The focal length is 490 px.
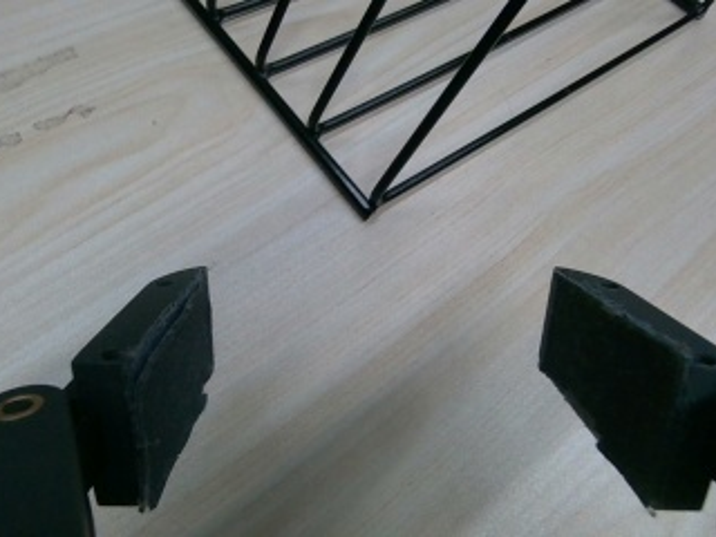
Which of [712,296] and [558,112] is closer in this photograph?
[712,296]

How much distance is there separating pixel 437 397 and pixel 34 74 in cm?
16.7

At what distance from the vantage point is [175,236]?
14.2 cm

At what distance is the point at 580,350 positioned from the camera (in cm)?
8.9

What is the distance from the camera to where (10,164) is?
142mm

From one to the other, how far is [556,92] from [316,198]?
0.352 feet

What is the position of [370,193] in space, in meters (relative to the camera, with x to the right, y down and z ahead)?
(0.004, -0.024, 0.158)

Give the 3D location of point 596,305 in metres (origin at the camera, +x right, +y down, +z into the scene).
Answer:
(0.041, 0.006, 0.085)

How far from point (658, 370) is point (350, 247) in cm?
9.2

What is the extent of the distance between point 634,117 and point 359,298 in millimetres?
135

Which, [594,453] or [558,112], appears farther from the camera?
[558,112]

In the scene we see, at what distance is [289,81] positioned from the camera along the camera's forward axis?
173mm

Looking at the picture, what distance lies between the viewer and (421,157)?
16.8 centimetres

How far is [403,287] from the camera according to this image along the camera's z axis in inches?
5.77

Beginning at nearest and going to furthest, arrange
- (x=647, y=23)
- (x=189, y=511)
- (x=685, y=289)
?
1. (x=189, y=511)
2. (x=685, y=289)
3. (x=647, y=23)

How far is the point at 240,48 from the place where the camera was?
0.176 m

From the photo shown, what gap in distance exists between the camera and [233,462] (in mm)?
119
